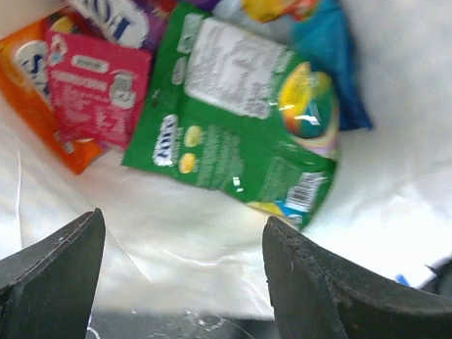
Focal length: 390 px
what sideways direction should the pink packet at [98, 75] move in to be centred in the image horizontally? right
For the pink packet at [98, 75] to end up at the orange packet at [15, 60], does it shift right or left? left
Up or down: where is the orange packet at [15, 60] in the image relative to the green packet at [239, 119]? up
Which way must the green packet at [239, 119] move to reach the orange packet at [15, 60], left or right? left
